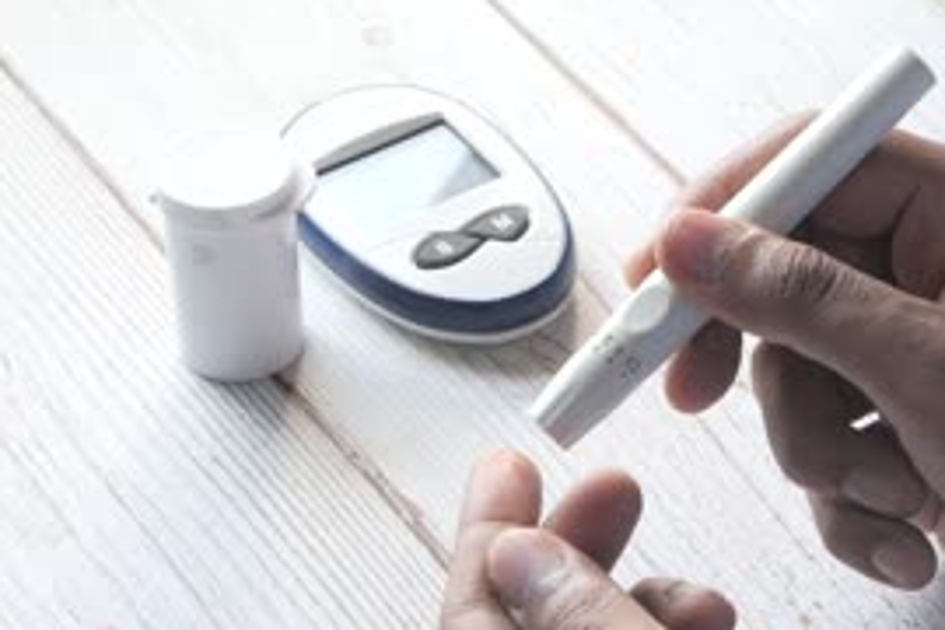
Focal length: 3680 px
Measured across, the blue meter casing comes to 0.045 m.
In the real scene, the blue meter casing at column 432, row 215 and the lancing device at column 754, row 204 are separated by 0.096 m, point to point.
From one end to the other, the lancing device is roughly 0.099 m.
